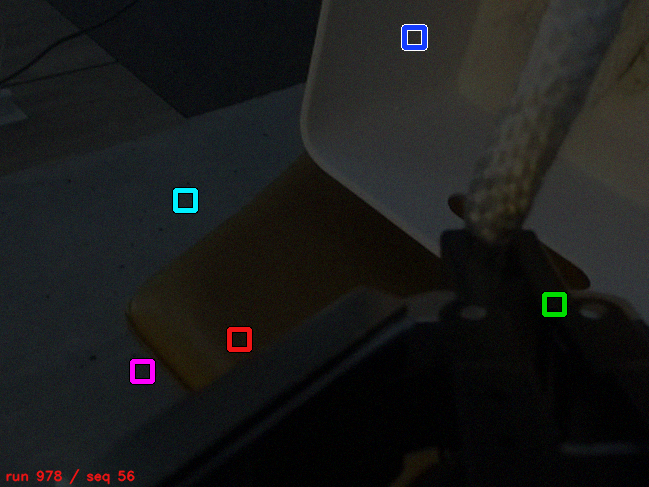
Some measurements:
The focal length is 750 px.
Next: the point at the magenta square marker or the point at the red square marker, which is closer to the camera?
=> point at the red square marker
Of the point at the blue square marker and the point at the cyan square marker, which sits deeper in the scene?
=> point at the cyan square marker
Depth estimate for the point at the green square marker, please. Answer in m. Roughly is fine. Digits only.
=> 0.13
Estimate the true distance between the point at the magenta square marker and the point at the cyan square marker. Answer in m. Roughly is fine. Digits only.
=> 0.22
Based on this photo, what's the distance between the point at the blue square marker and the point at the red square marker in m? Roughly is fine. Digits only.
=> 0.23
